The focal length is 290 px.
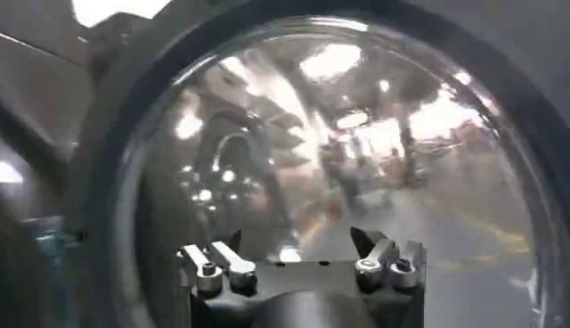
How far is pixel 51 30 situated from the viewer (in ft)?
1.32

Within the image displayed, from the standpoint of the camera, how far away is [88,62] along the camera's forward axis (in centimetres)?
45.2

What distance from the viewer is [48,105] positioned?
375 millimetres

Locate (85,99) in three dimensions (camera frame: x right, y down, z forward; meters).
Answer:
(-0.288, -0.095, 0.425)

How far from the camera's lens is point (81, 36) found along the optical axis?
0.45m

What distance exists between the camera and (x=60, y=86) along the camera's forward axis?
0.39m

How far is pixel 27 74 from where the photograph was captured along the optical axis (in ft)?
1.18

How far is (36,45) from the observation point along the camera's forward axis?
0.38 metres

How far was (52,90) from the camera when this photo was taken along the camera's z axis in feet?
1.26

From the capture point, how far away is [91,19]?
47.7 cm
